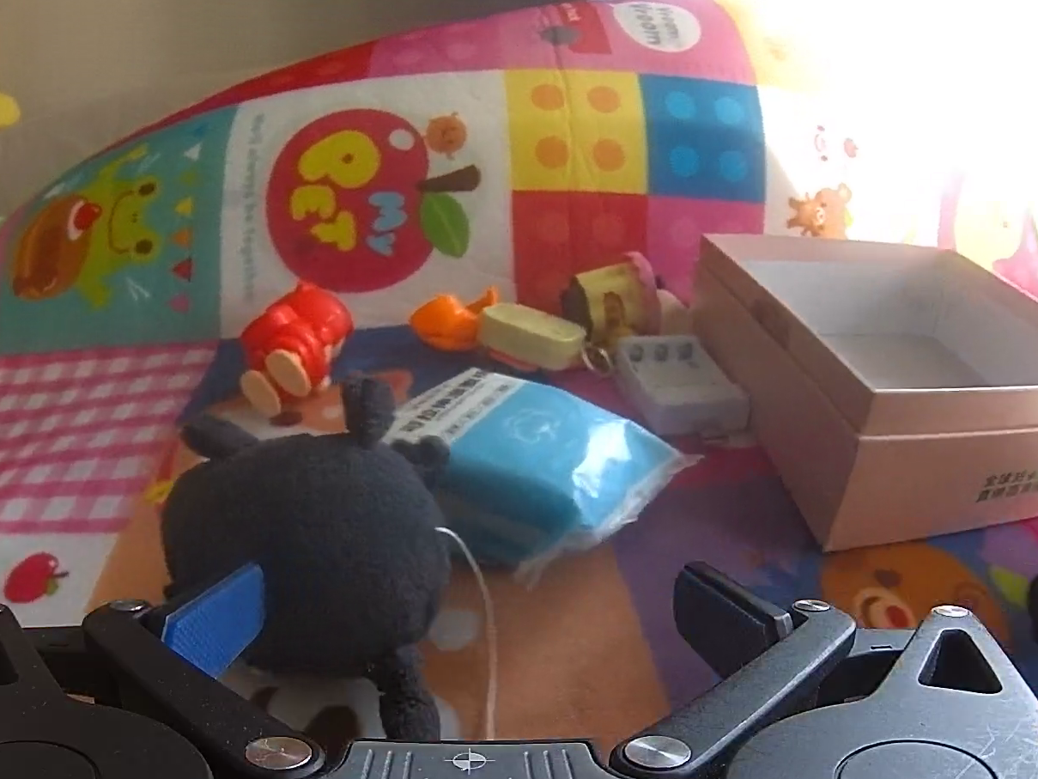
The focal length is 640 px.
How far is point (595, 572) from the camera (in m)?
0.215
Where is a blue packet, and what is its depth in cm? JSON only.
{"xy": [548, 473], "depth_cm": 19.4}
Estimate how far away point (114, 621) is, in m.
0.086
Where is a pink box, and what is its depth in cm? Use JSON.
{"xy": [919, 399], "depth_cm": 17.8}
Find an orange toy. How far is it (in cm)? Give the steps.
Location: (290, 345)
Opposite edges: (264, 312), (324, 388)
Apparent size = √((324 − 264)² + (388 − 312)²) = 97 px
Real size ≈ 5.0 cm
Depth = focal length × real size ÷ apparent size = 640 × 5.0 ÷ 97 = 33.0 cm
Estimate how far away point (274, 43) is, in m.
1.036
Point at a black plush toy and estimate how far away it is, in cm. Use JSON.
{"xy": [337, 516], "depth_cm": 15.0}
